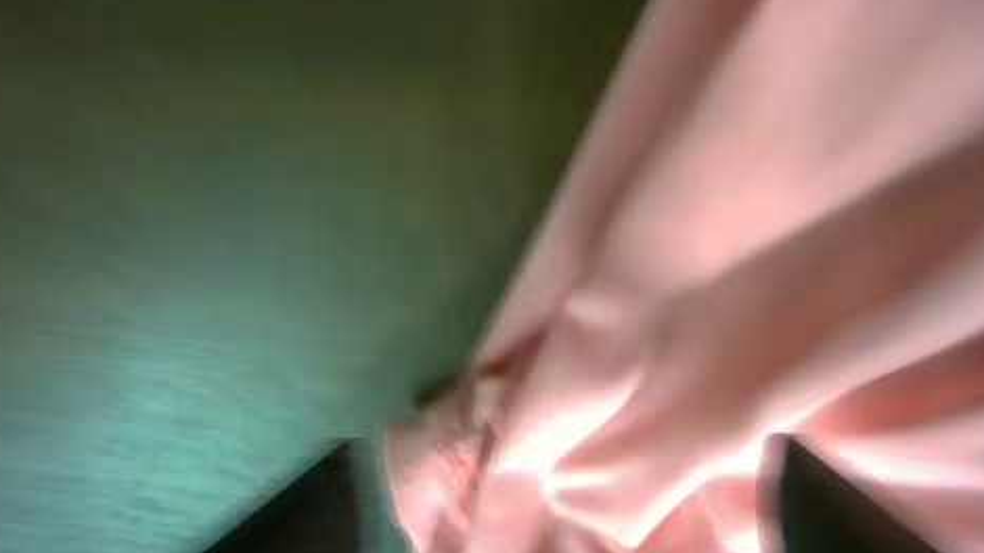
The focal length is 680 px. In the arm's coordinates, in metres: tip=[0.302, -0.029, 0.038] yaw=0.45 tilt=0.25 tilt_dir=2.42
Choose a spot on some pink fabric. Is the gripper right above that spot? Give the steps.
Pink fabric: pixel (886, 252)
Where the gripper would land: (591, 346)
Error right in the picture ≈ 0.058 m
Error up in the picture ≈ 0.021 m
Picture right, in the arm's axes = (cos(yaw), sin(yaw)) = (cos(0.45), sin(0.45)) = (0.900, 0.435)
Picture up, in the arm's axes = (-sin(yaw), cos(yaw)) = (-0.435, 0.900)
Move = error right * picture right + error up * picture up = 0.058 * (0.900, 0.435) + 0.021 * (-0.435, 0.900) = (0.043, 0.044) m
New position = tip + move = (0.302, -0.029) + (0.043, 0.044) = (0.345, 0.015) m
Length of the move = sqrt(0.043^2 + 0.044^2) = 0.062 m
Lined up (within 0.02 m)? 0.062 >= 0.02, so no
